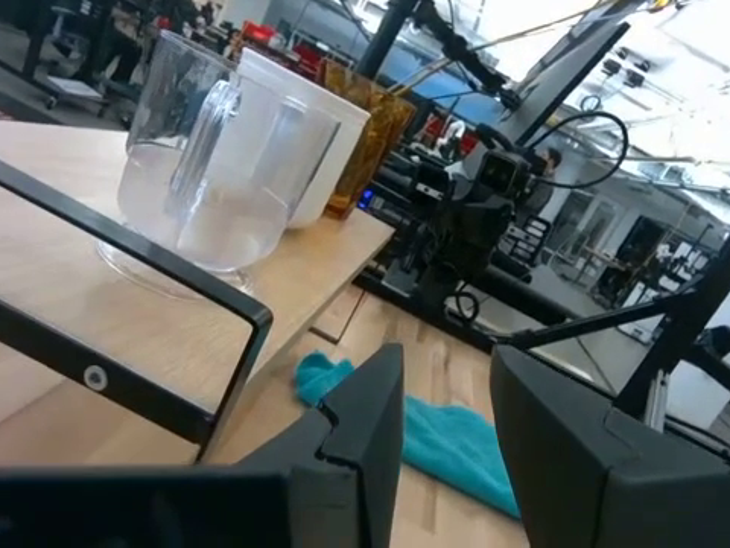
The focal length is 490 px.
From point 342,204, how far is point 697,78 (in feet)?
17.77

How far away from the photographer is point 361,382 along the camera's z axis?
8.4 centimetres

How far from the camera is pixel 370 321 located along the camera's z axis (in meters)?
0.68

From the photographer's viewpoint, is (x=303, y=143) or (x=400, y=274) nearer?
(x=303, y=143)

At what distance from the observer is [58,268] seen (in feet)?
0.59

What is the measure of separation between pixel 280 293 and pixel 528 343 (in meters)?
0.61

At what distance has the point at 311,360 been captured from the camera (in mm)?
473

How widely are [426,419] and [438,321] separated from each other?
29.4 centimetres

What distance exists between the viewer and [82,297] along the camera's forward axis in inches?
6.86

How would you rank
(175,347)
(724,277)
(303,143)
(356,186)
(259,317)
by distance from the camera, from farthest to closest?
1. (724,277)
2. (356,186)
3. (303,143)
4. (175,347)
5. (259,317)

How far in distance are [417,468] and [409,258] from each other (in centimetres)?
43.6

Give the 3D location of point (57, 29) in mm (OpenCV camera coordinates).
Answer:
(-2327, -1853, 3916)

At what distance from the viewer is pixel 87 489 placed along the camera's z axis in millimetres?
36

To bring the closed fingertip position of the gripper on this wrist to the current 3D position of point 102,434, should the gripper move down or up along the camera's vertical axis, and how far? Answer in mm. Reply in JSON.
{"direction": "down", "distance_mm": 67}

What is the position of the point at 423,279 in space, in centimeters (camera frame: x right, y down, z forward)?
(9.6, 0.9, 79.6)

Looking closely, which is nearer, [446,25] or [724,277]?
[724,277]

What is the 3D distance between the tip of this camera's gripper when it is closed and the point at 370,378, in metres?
0.03

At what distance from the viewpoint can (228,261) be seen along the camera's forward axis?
19.6 cm

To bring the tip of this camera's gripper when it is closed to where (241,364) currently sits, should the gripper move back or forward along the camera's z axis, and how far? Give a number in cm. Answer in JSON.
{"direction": "forward", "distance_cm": 4.0}

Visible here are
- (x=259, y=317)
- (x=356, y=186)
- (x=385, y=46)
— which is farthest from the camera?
(x=385, y=46)

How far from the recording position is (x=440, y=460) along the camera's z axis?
0.43 m

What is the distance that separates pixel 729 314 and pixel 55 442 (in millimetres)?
4936

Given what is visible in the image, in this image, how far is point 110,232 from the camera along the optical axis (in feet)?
0.47

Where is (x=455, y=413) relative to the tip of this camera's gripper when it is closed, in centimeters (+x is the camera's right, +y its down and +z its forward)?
(7.8, 12.8, 41.0)

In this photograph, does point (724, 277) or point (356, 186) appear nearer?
point (356, 186)

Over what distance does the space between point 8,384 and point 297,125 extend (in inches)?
8.45

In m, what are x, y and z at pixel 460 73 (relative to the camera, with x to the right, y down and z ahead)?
(0.251, -0.524, 1.275)
